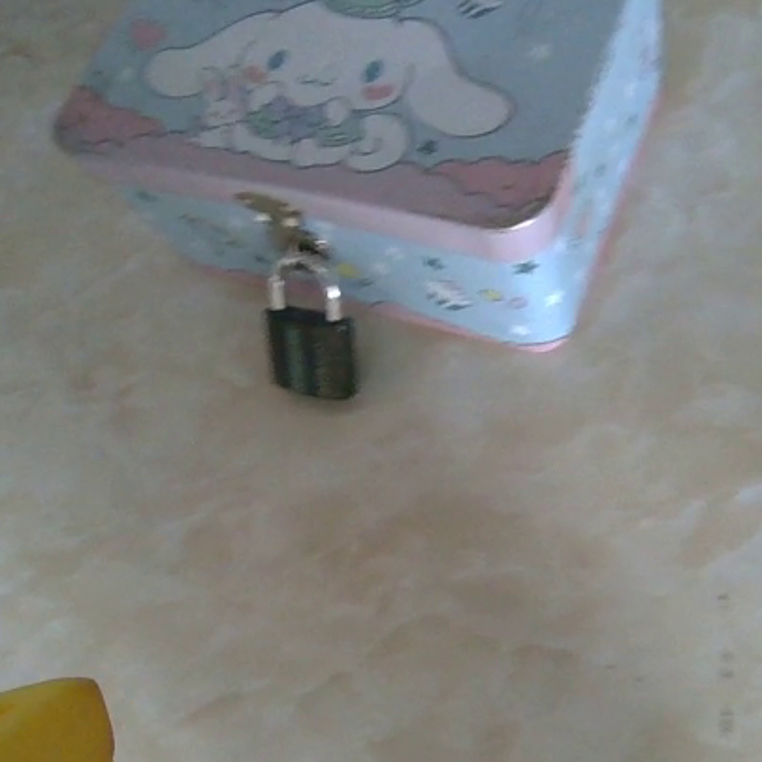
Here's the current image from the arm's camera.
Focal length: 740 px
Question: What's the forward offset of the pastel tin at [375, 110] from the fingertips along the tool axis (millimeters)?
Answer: 163 mm

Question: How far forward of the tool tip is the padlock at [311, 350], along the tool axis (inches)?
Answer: 6.7 in

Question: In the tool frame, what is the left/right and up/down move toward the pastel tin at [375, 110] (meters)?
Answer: Left by 0.027 m / up by 0.065 m

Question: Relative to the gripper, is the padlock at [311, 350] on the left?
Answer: Yep

